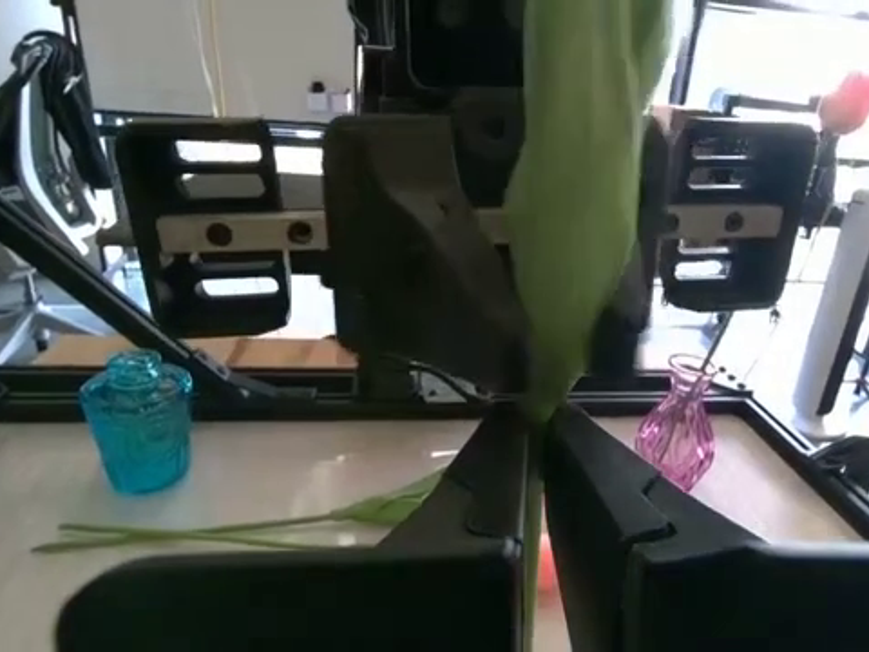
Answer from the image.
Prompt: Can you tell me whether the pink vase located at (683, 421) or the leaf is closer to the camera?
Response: leaf

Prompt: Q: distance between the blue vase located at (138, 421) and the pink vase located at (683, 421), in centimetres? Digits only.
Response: 39.8

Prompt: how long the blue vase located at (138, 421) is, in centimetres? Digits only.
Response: 10.3

